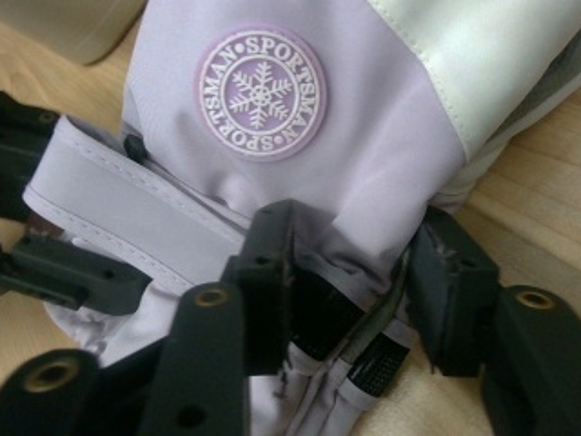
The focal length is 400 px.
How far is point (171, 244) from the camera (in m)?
0.101
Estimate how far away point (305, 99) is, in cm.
8.7
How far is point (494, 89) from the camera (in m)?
0.095
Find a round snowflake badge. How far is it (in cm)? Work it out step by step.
Location: (260, 79)
Endpoints: (261, 29), (261, 158)
Span in the image = 158 - 29 = 129 px
Physical span ~ 2.8 cm
Distance = focal length * physical span / span in the image = 400 * 2.8 / 129 = 8.7 cm
